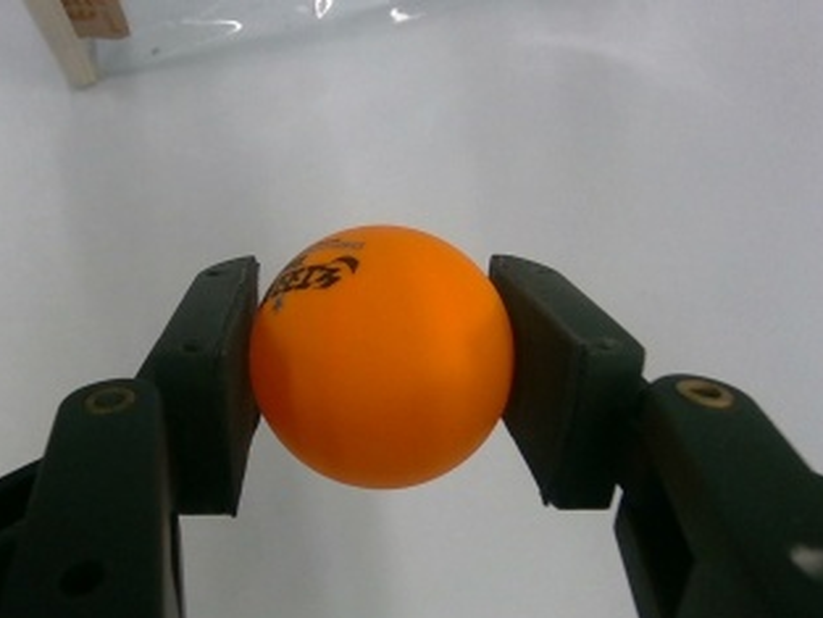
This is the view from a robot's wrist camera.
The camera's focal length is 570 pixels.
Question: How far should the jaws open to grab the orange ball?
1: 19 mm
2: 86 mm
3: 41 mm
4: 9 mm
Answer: 3

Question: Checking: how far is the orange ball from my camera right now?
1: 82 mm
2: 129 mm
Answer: 1

